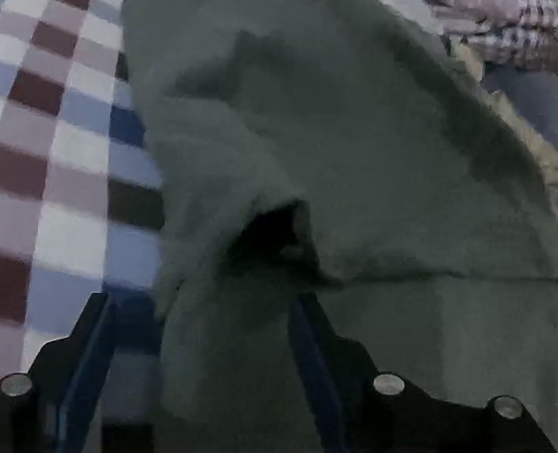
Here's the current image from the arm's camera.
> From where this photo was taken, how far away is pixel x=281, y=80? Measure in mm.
181 mm
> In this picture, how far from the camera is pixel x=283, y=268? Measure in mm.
168 mm
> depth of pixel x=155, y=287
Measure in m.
0.140 m
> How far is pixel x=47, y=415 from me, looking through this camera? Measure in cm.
6.5 cm
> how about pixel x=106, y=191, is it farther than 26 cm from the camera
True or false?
False
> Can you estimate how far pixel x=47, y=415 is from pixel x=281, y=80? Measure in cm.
16.0 cm
